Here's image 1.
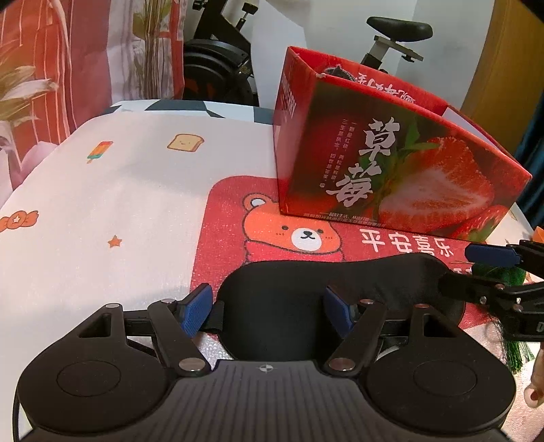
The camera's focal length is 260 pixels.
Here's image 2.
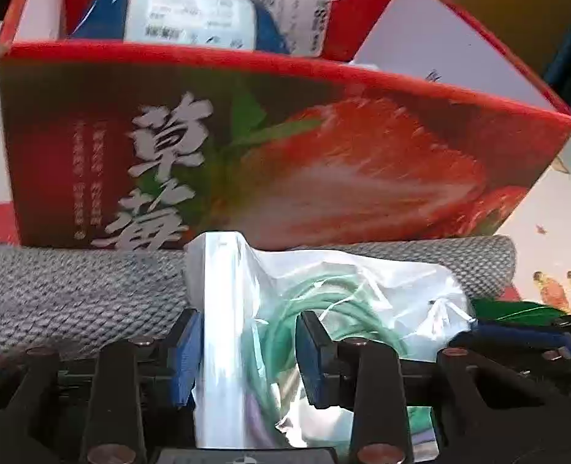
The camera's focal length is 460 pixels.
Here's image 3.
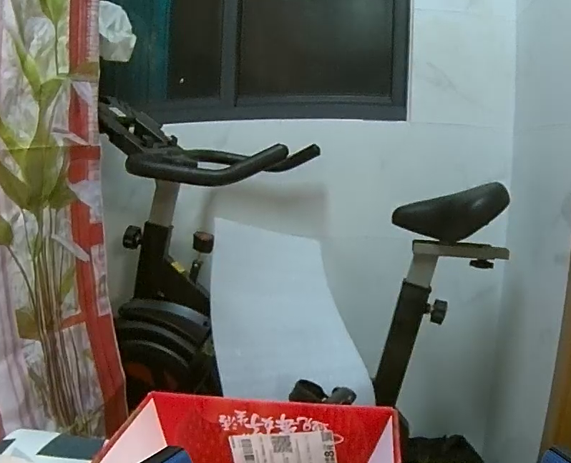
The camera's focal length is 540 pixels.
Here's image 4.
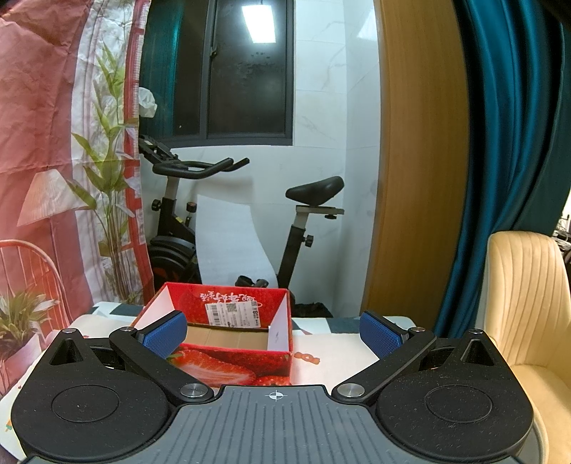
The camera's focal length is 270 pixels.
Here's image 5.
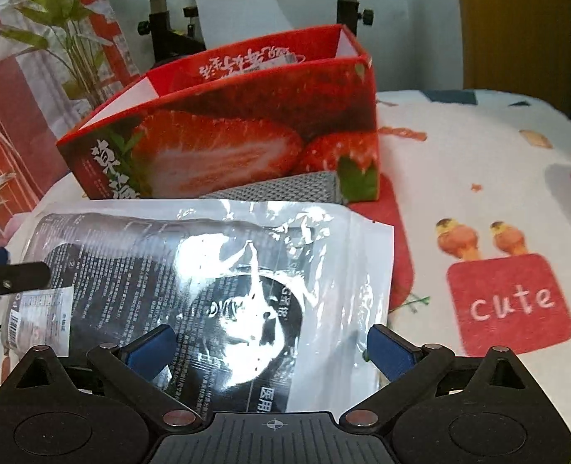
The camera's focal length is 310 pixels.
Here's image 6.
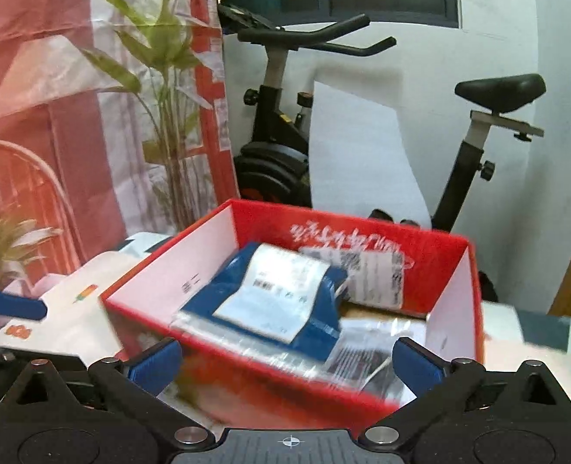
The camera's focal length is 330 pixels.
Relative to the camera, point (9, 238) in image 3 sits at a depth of 79.5 centimetres.
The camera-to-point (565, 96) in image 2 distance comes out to 82.5 centimetres.
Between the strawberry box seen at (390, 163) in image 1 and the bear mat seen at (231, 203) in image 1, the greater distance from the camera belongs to the bear mat.
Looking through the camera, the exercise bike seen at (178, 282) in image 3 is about 119.3 centimetres away.
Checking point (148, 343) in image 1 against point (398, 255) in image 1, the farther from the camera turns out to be point (398, 255) in image 1.
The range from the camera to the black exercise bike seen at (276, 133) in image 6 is 94.4 centimetres.
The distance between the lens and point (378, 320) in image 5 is 14.8 centimetres.
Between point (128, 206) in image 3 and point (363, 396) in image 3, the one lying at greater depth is point (128, 206) in image 3.
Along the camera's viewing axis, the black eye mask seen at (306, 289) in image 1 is 14.4 centimetres out.
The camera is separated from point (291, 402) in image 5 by 12.9 centimetres.
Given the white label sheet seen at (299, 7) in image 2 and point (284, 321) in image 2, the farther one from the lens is the white label sheet seen at (299, 7) in image 2.
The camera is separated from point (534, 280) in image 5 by 17.1 centimetres.
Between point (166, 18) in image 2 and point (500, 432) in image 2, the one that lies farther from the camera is point (166, 18) in image 2.
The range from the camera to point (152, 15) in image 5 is 74.8 centimetres.
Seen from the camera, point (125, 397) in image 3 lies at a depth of 113.1 centimetres.
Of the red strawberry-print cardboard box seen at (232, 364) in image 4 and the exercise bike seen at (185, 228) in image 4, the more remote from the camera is the exercise bike.
